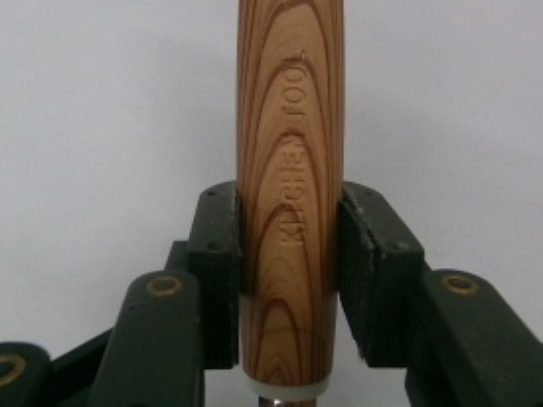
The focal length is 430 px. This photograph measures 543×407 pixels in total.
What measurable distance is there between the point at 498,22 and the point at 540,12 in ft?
0.055

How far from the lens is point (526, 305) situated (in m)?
0.144

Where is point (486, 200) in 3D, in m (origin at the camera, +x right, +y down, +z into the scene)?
(0.074, -0.001, 0.150)

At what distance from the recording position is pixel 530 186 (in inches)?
5.95

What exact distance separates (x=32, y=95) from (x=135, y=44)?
42mm

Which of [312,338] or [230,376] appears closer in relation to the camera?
[312,338]

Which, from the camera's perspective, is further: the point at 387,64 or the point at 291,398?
the point at 387,64

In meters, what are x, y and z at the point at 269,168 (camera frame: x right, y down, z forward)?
(0.000, -0.007, 0.090)

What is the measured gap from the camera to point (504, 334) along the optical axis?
0.061m

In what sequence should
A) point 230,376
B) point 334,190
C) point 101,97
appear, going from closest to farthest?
point 334,190 < point 230,376 < point 101,97

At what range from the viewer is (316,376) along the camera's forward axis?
95 millimetres

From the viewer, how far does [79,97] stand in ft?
0.504

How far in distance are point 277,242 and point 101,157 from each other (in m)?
0.088

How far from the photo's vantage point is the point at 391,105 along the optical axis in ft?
0.510

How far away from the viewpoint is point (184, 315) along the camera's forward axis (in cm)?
6.4

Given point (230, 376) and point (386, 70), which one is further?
point (386, 70)

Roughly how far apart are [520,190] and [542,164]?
13mm

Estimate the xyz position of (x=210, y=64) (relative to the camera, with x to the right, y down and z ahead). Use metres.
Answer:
(-0.022, -0.051, 0.157)

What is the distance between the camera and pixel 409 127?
154 millimetres

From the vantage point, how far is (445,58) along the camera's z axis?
15.9 centimetres

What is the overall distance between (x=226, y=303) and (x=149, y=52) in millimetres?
115

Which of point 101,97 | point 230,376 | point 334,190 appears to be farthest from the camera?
point 101,97

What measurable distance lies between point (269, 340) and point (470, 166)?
101mm
